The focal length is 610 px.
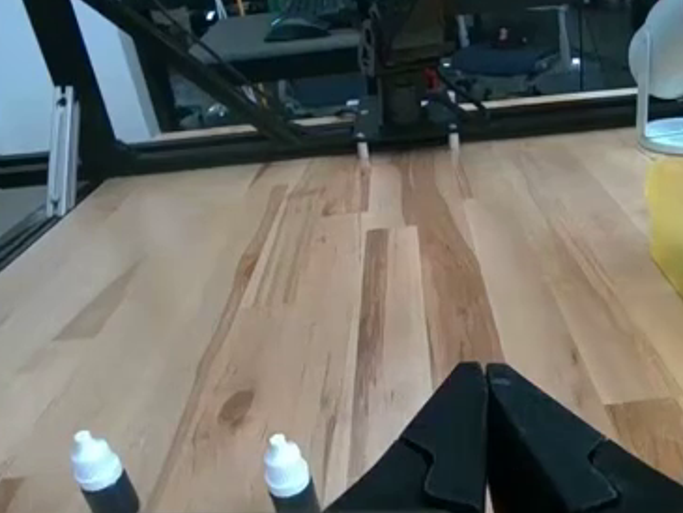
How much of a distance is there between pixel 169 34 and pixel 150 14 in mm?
27

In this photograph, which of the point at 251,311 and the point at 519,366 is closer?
the point at 519,366

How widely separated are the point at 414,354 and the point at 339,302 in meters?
0.090

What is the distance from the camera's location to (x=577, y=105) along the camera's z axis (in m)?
0.755

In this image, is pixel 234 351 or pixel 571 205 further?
pixel 571 205

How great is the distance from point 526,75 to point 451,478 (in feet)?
9.944

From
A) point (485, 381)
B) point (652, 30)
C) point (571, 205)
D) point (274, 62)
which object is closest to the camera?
point (485, 381)

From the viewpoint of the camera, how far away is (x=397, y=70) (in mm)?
684

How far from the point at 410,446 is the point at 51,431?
360 millimetres

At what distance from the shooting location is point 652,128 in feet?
2.173

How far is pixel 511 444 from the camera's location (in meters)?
0.076

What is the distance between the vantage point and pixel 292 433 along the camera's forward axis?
0.335 meters

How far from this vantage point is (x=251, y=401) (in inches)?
14.38

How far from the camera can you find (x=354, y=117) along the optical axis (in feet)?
2.628

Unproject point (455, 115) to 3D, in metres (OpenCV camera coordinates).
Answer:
(0.140, -0.171, 0.730)

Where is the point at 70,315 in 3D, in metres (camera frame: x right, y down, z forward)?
(-0.204, 0.046, 0.491)

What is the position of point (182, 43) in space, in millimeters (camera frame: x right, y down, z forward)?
(-175, -239, 723)

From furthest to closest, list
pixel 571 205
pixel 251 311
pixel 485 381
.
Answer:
pixel 571 205 → pixel 251 311 → pixel 485 381

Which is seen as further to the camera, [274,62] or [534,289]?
[274,62]

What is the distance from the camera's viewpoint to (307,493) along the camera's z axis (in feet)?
0.849

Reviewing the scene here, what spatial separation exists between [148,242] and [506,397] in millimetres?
552

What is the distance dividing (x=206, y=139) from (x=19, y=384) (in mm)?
450

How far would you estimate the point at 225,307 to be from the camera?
46.2cm
